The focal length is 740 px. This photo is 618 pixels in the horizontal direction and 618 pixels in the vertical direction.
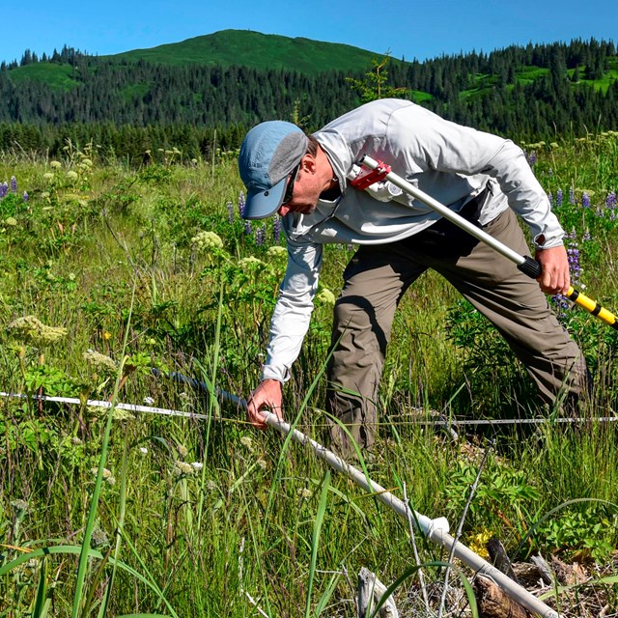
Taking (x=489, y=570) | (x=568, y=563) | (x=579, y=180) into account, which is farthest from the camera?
(x=579, y=180)

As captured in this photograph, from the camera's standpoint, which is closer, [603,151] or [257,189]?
[257,189]

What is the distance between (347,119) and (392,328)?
1607mm

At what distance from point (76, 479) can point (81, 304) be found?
63.7 inches

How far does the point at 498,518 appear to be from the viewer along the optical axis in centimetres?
257

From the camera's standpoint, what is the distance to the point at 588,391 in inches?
131

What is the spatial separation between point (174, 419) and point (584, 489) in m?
1.68

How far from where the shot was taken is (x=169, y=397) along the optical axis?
3295 mm

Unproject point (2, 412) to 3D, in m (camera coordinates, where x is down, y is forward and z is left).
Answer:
(0.41, 2.88, 1.20)

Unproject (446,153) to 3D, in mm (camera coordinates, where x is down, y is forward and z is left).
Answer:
(-623, 2939, -550)

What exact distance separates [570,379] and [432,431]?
85 centimetres

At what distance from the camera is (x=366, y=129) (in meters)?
2.94

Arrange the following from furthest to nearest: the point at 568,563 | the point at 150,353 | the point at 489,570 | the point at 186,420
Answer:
the point at 150,353 > the point at 186,420 > the point at 568,563 > the point at 489,570

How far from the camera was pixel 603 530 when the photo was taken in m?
2.44

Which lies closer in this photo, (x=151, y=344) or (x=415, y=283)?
(x=151, y=344)

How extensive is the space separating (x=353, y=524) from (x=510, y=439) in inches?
47.2

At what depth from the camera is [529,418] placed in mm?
3564

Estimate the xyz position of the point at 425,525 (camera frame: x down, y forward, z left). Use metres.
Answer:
(0.66, 2.22, -0.35)

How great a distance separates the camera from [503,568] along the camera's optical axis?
2.23 m

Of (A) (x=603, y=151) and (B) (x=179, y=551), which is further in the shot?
(A) (x=603, y=151)

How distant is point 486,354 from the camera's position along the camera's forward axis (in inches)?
151

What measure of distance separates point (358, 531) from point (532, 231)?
4.86 ft

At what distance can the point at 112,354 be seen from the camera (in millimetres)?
3844
